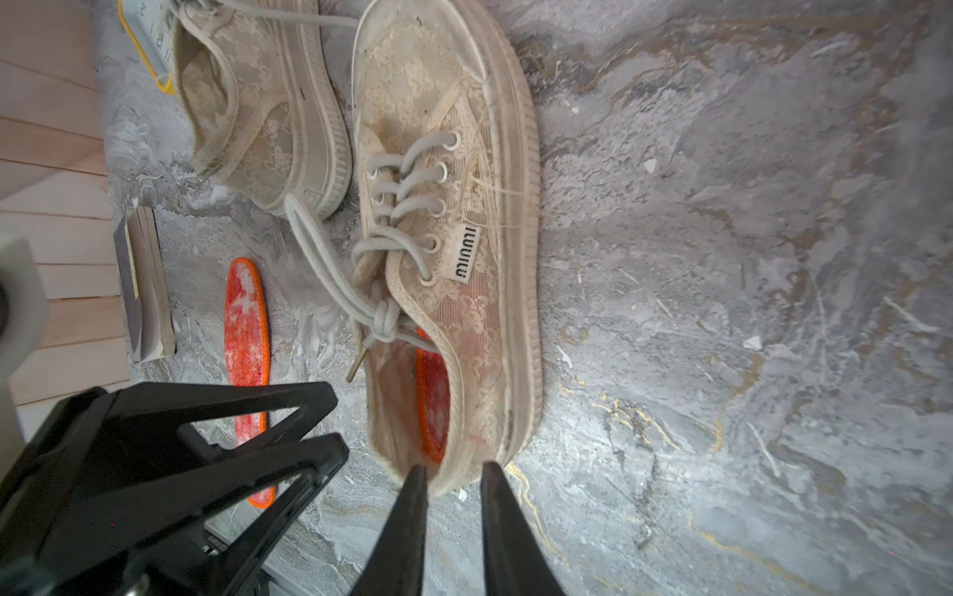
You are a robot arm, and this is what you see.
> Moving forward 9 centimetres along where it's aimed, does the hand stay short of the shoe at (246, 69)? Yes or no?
Yes.
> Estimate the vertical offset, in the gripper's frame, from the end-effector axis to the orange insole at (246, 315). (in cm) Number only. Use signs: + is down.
7.7
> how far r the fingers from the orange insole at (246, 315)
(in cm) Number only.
31.5
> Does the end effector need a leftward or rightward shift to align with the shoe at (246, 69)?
left
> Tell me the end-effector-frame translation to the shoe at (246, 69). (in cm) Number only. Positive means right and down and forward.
[-13.1, -11.2, 17.6]
